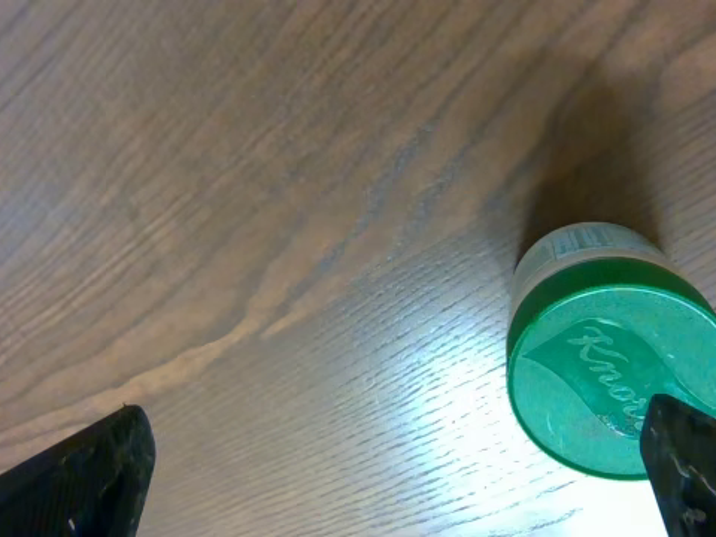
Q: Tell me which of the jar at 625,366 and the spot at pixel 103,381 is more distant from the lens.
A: I'd go with the spot at pixel 103,381.
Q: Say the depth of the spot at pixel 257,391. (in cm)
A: Depth: 29.2 centimeters.
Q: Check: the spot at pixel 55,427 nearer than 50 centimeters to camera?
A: Yes
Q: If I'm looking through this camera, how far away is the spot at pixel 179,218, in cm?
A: Roughly 27.3 centimeters from the viewpoint.
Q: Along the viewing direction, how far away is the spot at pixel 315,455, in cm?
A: Approximately 29.2 centimeters.
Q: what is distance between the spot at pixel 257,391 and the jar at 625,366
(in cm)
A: The distance is about 21.3 centimeters.
